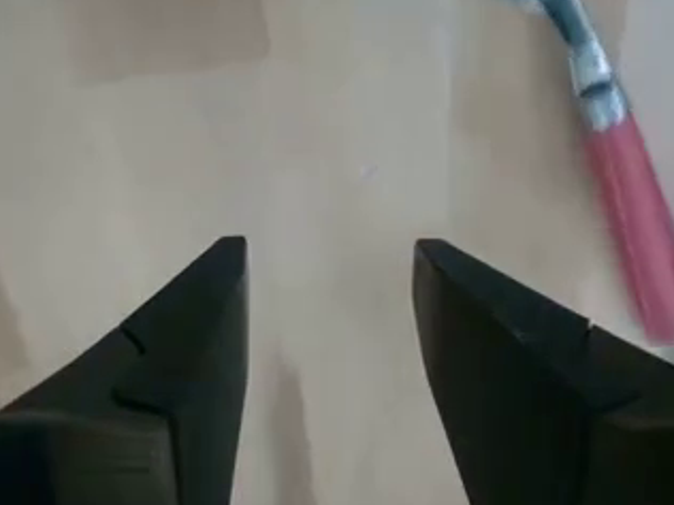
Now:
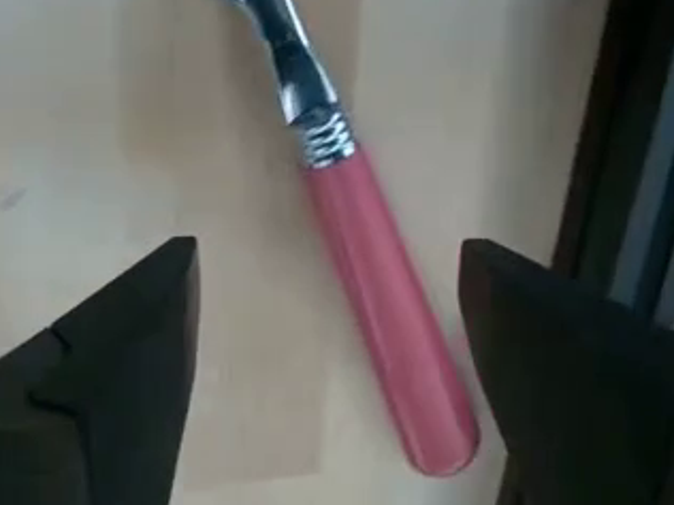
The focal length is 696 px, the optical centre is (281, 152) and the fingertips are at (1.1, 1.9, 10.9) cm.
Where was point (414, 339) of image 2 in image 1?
[658, 251]
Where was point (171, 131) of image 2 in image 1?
[481, 113]
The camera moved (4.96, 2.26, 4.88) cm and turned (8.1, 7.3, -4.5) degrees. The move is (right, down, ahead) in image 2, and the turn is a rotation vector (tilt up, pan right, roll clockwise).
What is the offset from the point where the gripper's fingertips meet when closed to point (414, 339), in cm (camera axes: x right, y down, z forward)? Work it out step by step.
In image 1: (658, 251)
Lens distortion: small
Without the rotation = (658, 251) rotated by (-8.1, -7.3, 4.5) degrees = (548, 371)
Disparity in x = 548 - 414 = 134 px
Pixels from centre = 548 - 281 = 267 px
Depth = (focal length × move right - pixels from centre × move ahead) / disparity = (696 × 4.96 - 267 × 4.88) / 134 = (3452.16 - 1302.96) / 134 = 2149.2 / 134 = 16.0 cm
Right of the camera = (x - centre x) × depth / focal length = (414 - 281) × 16.0 / 696 = 3.1 cm
Down from the camera = (y - centre y) × depth / focal length = (339 - 152) × 16.0 / 696 = 4.3 cm
From the fingertips = (right, down, depth) - fingertips = (3.1, 4.3, 16.0) - (1.1, 1.9, 10.9) = (2.0, 2.4, 5.1) cm
Between the fingers? no
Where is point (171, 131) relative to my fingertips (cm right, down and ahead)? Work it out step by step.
In image 1: (481, 113)
Lens distortion: small
Without the rotation = (481, 113) rotated by (-8.1, -7.3, 4.5) degrees = (387, 223)
Disparity in x = 387 - 171 = 216 px
Pixels from centre = 387 - 281 = 106 px
Depth = (focal length × move right - pixels from centre × move ahead) / disparity = (696 × 4.96 - 106 × 4.88) / 216 = (3452.16 - 517.28) / 216 = 2934.88 / 216 = 13.6 cm
Right of the camera = (x - centre x) × depth / focal length = (171 - 281) × 13.6 / 696 = -2.1 cm
Down from the camera = (y - centre y) × depth / focal length = (131 - 152) × 13.6 / 696 = -0.4 cm
From the fingertips = (right, down, depth) - fingertips = (-2.1, -0.4, 13.6) - (1.1, 1.9, 10.9) = (-3.2, -2.3, 2.7) cm
Between the fingers? no
